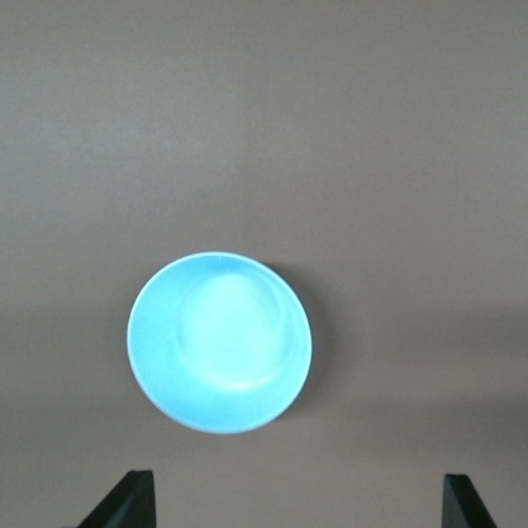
Prompt: Is there a blue bowl in view? Yes or no?
Response: yes

